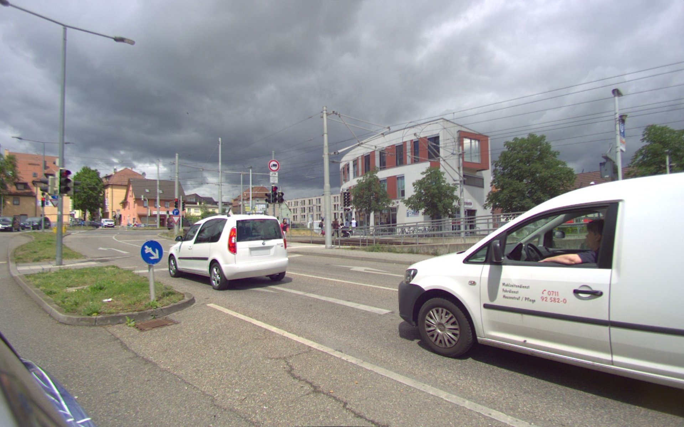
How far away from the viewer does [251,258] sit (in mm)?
7557

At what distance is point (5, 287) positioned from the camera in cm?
887

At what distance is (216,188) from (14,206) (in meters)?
47.9

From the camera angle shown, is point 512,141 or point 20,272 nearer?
point 20,272

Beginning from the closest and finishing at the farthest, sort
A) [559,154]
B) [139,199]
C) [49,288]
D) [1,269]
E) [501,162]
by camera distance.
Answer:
[49,288]
[1,269]
[559,154]
[501,162]
[139,199]

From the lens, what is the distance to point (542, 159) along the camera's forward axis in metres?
29.6

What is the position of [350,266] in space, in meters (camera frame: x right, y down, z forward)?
(0.46, 1.77, 11.90)

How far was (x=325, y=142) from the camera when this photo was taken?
17.5m

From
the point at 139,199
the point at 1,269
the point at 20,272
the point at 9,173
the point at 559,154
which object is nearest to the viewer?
the point at 20,272

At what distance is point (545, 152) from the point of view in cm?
2929

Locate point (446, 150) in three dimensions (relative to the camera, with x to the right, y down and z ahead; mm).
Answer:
(12743, -6988, 41113)

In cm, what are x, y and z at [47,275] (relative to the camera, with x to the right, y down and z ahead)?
(-837, 178, 1030)

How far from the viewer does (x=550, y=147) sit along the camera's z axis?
29.1 m

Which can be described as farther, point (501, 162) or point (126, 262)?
point (501, 162)

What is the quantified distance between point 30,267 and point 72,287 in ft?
25.8

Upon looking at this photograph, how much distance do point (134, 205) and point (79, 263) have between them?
229ft

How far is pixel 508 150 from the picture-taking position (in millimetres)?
30941

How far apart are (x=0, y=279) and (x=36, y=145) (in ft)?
92.9

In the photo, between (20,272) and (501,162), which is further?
(501,162)

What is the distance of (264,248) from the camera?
771 centimetres

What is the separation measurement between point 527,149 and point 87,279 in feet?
102

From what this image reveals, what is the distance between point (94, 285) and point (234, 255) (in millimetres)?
3393

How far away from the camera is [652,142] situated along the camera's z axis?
2455 centimetres
